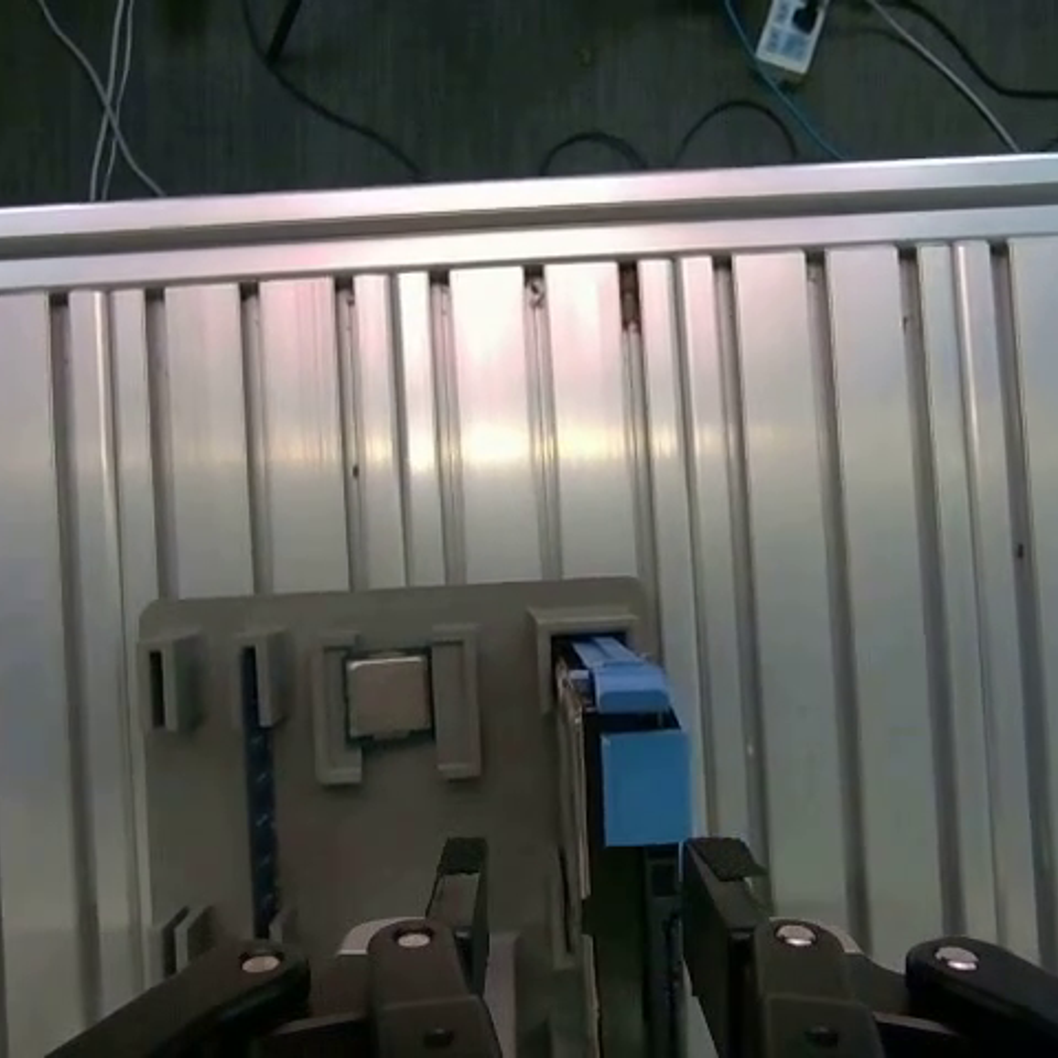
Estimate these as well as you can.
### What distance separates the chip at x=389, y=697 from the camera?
About 34.5 centimetres.

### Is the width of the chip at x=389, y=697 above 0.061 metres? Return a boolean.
False

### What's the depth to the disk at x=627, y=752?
About 20.4 centimetres.

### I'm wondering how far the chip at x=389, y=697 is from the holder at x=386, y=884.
About 7.7 centimetres.

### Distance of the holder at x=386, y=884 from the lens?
About 35.1 centimetres.

